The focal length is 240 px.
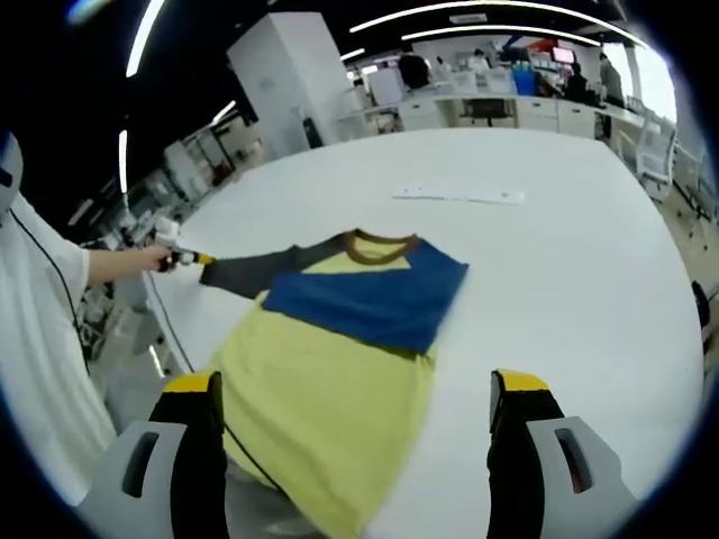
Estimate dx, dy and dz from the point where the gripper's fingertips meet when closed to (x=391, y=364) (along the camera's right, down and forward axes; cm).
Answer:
(3.1, 5.5, 13.5)

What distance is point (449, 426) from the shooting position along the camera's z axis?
0.188 m

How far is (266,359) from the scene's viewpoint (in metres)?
0.324

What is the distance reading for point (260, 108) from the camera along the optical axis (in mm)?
2578

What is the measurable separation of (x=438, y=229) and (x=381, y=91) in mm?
2343

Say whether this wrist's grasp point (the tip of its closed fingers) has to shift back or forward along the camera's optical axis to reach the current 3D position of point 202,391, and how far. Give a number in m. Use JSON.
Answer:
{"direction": "back", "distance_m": 0.049}

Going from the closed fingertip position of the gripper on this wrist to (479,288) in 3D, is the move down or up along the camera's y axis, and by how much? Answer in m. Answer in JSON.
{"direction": "up", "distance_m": 0.031}

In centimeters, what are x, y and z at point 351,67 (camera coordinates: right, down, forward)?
(-10.9, -521.0, 450.6)

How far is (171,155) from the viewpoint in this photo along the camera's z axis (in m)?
4.089

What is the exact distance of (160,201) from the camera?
13.663ft

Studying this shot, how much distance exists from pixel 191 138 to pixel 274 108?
3880mm

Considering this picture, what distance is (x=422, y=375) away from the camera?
235mm

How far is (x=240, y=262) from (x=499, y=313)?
0.586 meters

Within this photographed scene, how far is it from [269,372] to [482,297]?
31.3 cm

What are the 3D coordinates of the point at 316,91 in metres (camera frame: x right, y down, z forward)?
(-0.472, -2.159, 2.266)

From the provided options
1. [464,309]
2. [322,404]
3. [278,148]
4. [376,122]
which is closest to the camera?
[322,404]

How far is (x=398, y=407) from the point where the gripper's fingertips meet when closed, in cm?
13.5

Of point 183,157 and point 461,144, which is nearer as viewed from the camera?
point 461,144

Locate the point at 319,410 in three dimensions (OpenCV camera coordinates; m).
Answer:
(-0.042, 0.166, 0.246)

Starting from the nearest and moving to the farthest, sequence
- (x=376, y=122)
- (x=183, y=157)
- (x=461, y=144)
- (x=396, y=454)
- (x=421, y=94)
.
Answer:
1. (x=396, y=454)
2. (x=461, y=144)
3. (x=421, y=94)
4. (x=376, y=122)
5. (x=183, y=157)

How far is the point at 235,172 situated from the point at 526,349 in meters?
6.738

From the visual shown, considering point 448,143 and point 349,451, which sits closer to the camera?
point 349,451

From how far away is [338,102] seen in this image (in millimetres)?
2398

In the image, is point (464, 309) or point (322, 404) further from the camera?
point (464, 309)

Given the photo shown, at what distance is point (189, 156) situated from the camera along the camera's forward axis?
4.494 meters

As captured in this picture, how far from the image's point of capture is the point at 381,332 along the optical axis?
0.292 metres

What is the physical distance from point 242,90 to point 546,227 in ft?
12.658
